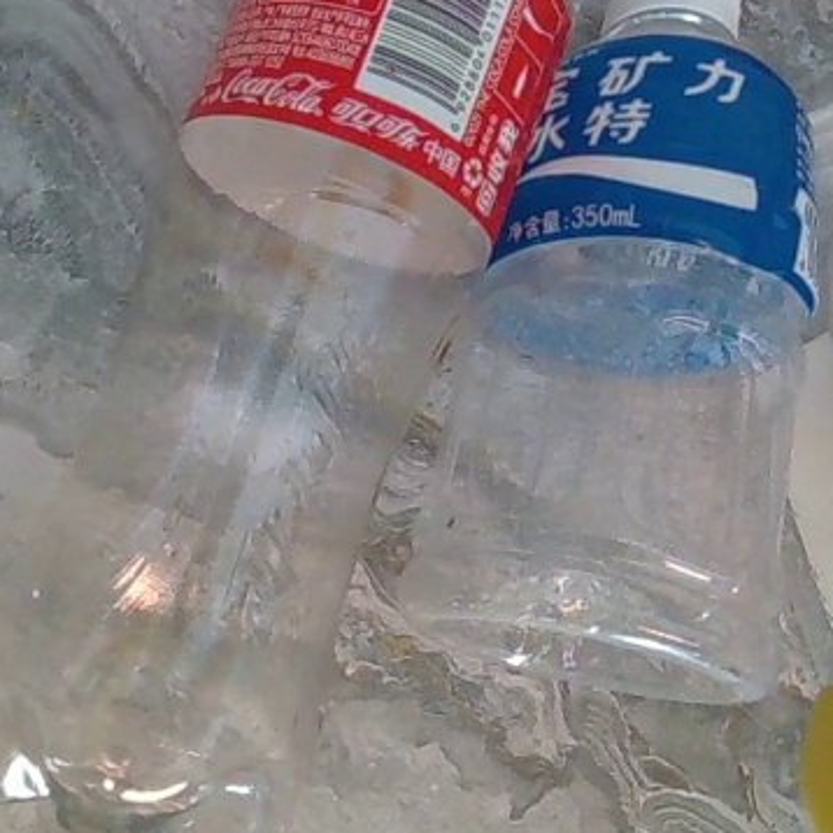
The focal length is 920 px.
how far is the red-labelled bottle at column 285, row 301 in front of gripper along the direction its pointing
12.3 cm

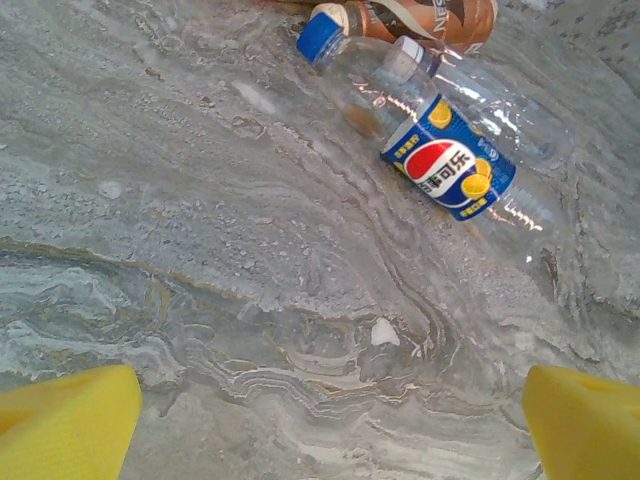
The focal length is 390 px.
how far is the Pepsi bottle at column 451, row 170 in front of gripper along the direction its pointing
18.4 cm

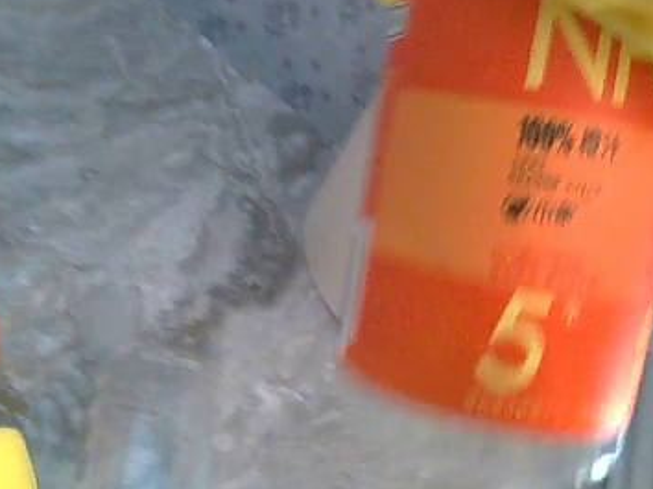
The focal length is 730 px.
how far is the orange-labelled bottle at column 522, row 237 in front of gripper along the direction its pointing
3.2 cm

